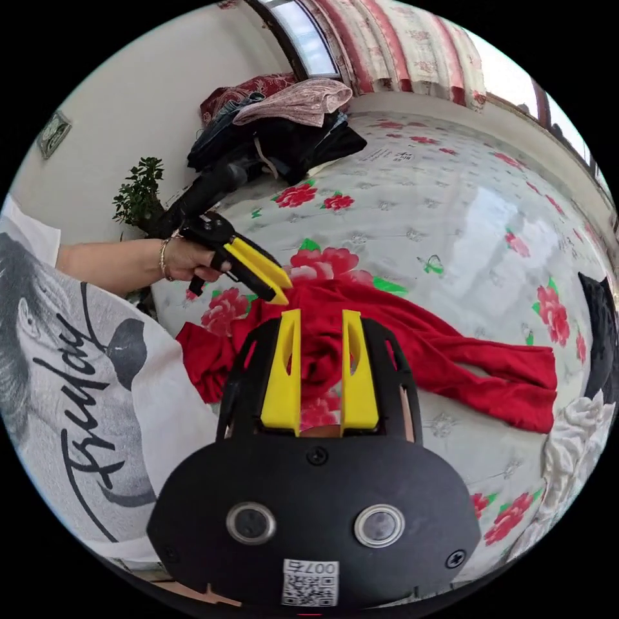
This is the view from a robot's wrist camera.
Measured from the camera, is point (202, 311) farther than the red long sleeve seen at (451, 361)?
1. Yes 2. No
1
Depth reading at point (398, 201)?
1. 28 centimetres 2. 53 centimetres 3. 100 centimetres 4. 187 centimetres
2
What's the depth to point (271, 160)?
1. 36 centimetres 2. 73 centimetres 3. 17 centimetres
2
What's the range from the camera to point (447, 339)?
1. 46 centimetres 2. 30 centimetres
2
